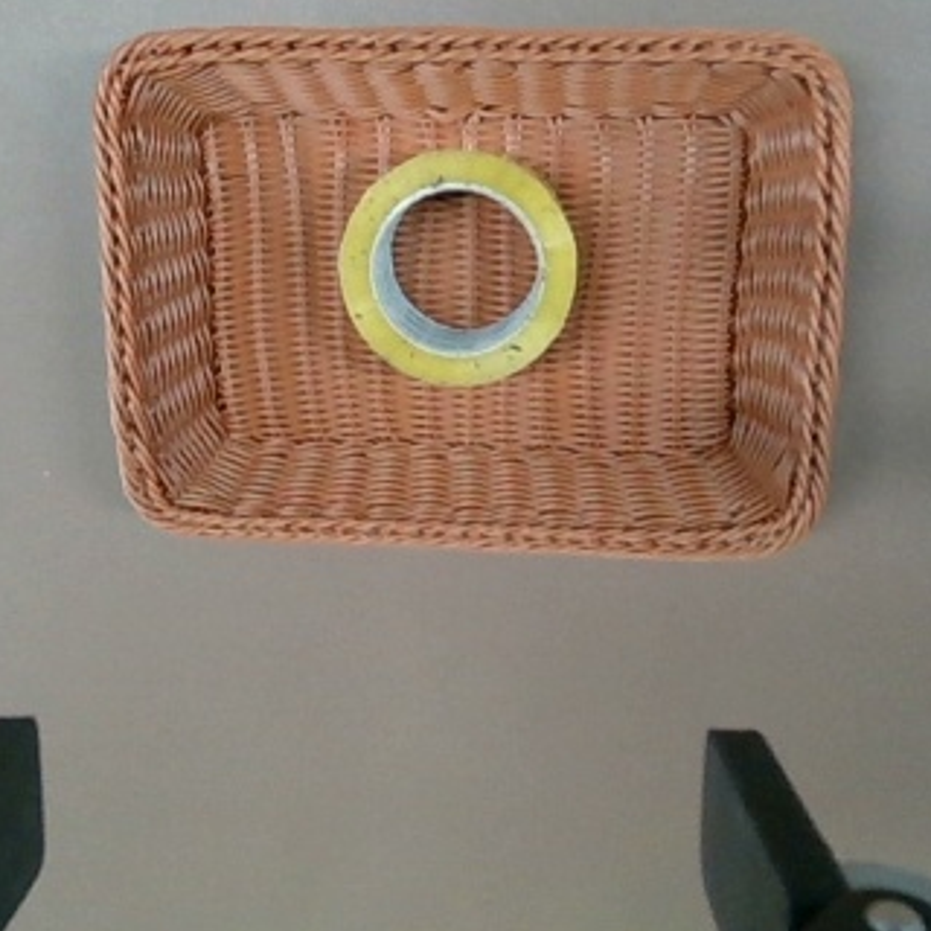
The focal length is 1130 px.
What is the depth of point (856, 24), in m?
0.545
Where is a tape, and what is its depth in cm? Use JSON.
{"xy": [379, 298], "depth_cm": 54.5}
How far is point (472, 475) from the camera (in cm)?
58.5
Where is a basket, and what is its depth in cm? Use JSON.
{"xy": [466, 525], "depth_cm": 55.4}
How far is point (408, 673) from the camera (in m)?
0.634
